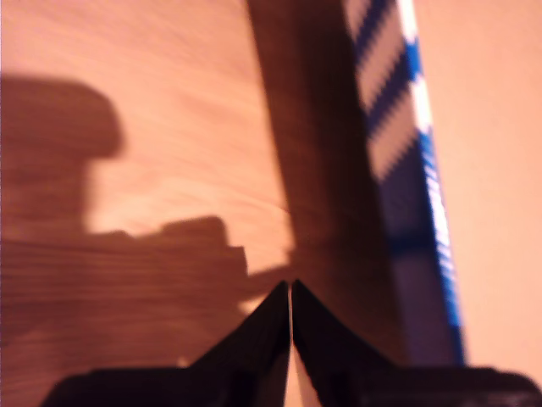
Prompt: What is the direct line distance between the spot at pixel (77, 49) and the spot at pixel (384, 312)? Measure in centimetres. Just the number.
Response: 21.8

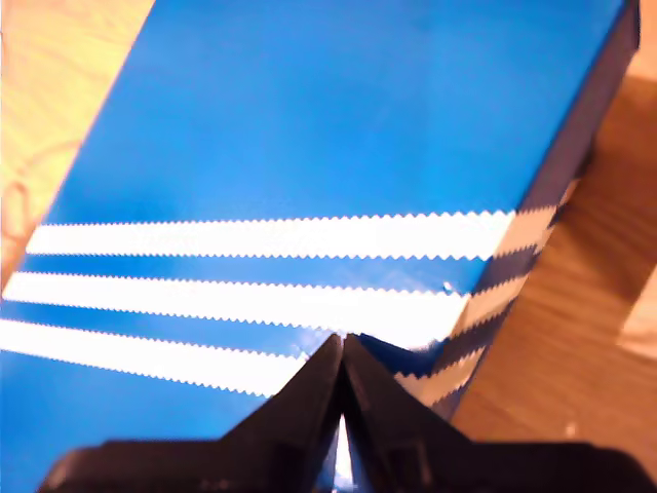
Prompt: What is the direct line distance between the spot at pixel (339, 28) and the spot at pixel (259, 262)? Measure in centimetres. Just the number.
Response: 8.7

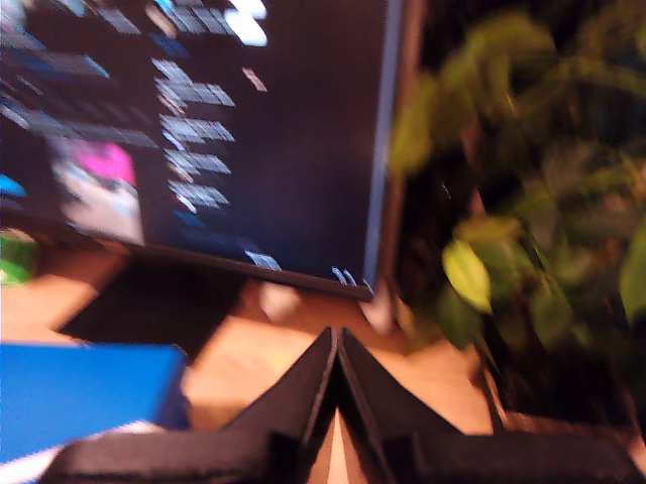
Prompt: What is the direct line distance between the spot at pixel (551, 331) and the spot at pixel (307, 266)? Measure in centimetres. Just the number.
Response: 20.9

